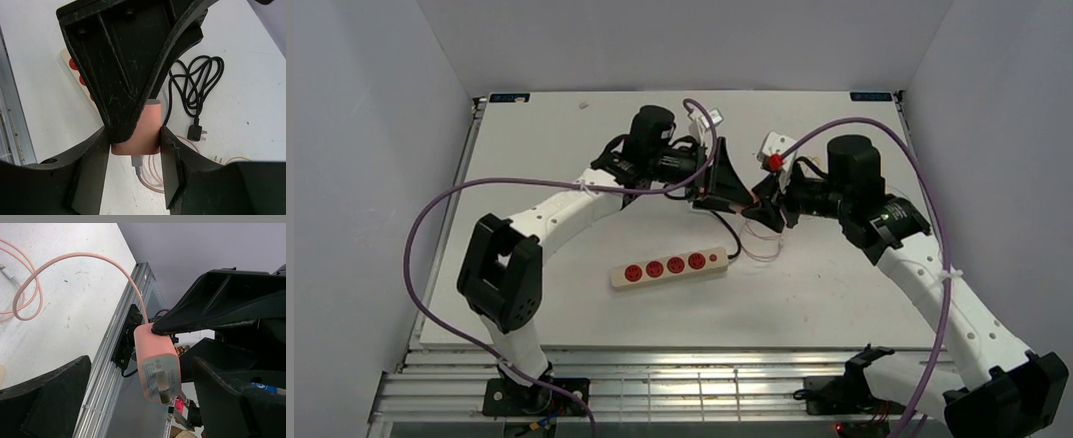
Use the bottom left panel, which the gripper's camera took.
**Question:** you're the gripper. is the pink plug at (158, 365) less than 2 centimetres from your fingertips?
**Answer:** no

